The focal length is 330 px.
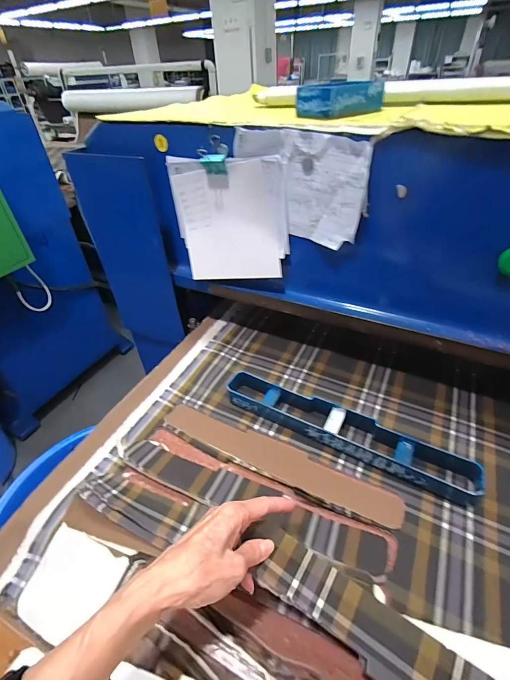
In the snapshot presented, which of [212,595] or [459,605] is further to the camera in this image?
[459,605]

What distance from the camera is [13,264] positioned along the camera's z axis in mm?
1265

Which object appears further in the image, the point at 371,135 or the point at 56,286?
the point at 56,286

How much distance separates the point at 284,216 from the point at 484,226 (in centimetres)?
61.3

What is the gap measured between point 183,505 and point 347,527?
0.681 feet

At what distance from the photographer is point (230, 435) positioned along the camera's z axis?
1.685ft

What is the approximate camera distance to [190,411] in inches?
21.82

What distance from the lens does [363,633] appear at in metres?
0.287

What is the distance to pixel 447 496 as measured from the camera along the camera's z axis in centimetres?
42.9

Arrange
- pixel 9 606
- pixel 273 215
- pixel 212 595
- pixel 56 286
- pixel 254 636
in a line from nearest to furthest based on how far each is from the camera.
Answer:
pixel 212 595
pixel 254 636
pixel 9 606
pixel 273 215
pixel 56 286

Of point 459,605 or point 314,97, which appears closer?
point 459,605

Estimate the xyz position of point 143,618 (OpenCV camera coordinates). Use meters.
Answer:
(-0.080, 0.200, 0.239)

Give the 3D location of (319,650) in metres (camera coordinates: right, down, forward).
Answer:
(0.062, 0.301, 0.323)

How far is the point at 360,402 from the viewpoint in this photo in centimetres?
54.6

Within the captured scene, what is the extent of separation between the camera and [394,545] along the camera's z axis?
0.386 meters

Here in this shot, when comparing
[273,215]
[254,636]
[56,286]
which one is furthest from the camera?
[56,286]

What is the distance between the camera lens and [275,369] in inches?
24.20

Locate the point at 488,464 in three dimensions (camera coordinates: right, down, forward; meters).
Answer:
(0.320, 0.170, 0.456)

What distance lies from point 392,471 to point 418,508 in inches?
1.98

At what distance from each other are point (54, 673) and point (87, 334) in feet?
5.910

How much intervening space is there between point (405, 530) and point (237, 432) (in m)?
0.254

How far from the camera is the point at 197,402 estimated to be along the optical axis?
0.565 m

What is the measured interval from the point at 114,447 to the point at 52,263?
4.542 ft
